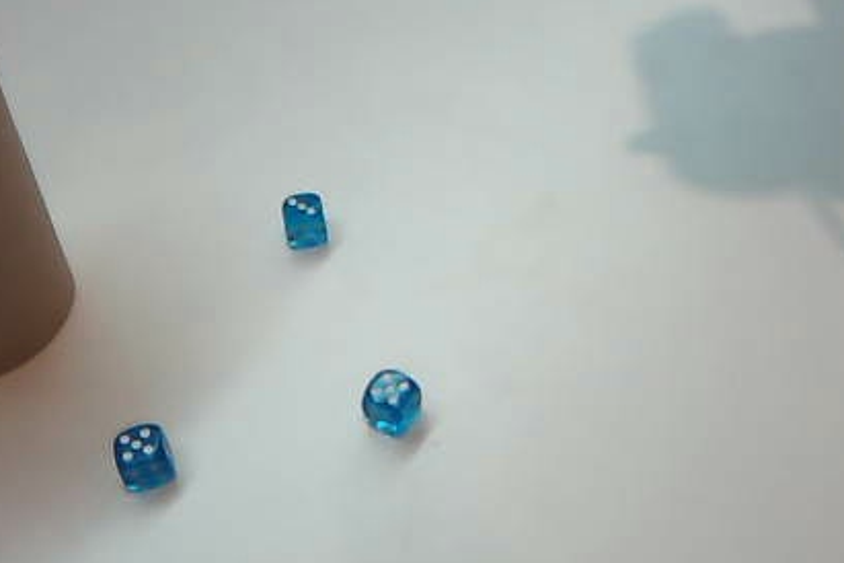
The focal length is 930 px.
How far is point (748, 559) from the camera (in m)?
0.211
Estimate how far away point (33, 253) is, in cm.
24.4
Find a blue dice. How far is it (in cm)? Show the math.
Location: (146, 463)
Edge pixels: (133, 428), (153, 487)
Span in the image = sqrt((153 - 133)^2 + (487 - 428)^2) = 62 px
Real span: about 1.5 cm
Distance from the camera = focal length * real span / span in the image = 930 * 1.5 / 62 = 22.5 cm
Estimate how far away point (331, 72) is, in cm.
32.5
